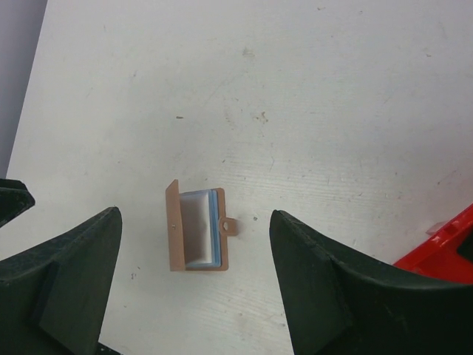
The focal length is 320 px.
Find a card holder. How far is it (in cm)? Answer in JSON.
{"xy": [202, 225], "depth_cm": 41.9}
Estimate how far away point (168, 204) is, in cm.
44.5
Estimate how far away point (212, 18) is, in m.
0.473
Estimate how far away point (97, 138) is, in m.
0.544
